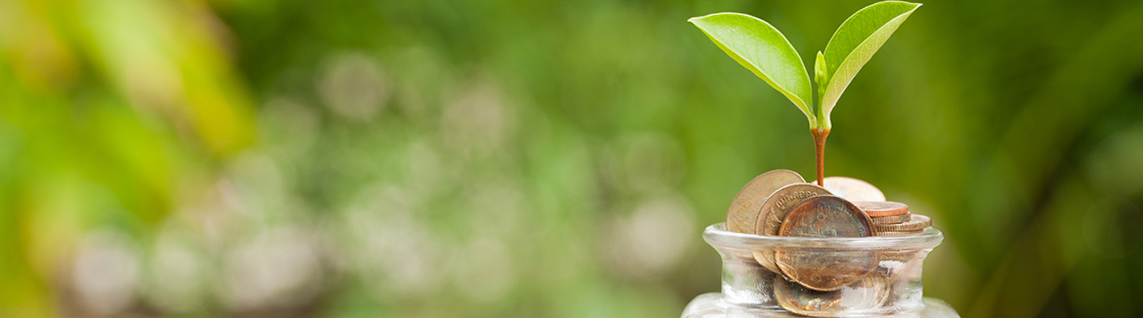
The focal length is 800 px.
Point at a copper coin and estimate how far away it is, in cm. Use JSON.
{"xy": [825, 258], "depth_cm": 18.5}
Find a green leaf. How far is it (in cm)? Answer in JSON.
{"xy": [761, 54], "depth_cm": 20.6}
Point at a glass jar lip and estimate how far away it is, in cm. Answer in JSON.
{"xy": [758, 242], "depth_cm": 18.7}
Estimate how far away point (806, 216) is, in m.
0.189
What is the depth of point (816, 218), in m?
0.188
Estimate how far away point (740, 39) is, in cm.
20.3
